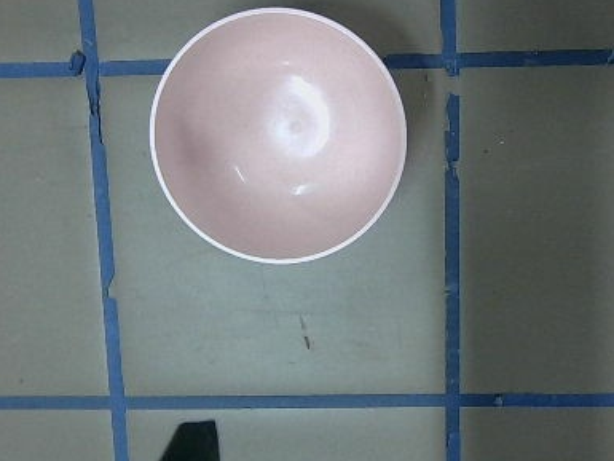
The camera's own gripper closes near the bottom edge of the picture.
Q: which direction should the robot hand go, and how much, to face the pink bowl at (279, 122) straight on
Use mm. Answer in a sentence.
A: The sideways and vertical offset from the gripper's axis to the pink bowl is 82 mm left and 54 mm up.
